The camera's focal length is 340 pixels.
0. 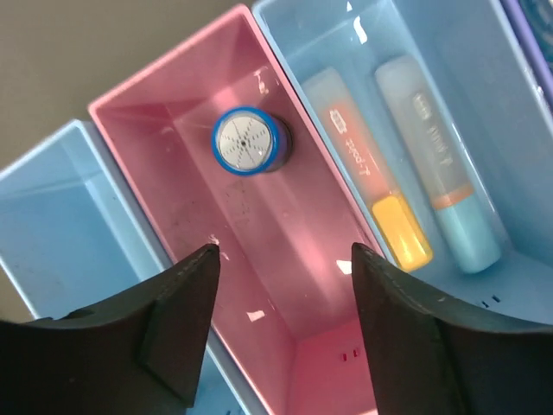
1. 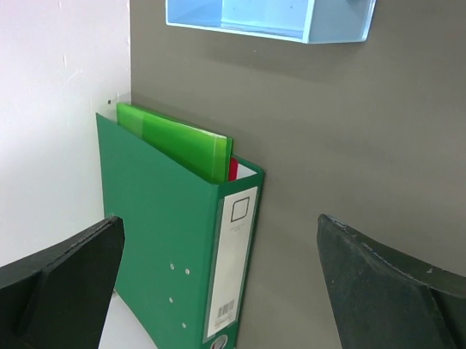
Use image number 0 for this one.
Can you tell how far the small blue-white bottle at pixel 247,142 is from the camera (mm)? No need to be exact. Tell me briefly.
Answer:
It's roughly 131 mm from the lens.
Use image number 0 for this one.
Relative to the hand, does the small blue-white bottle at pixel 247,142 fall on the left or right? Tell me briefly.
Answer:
Hmm, left.
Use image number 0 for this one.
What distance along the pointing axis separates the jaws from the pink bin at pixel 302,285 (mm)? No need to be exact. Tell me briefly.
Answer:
About 14 mm, forward only.
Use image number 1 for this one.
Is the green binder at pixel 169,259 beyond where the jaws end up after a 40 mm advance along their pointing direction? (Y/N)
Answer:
Y
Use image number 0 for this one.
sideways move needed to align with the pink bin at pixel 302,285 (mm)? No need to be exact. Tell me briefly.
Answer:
Something like 12 mm to the right.
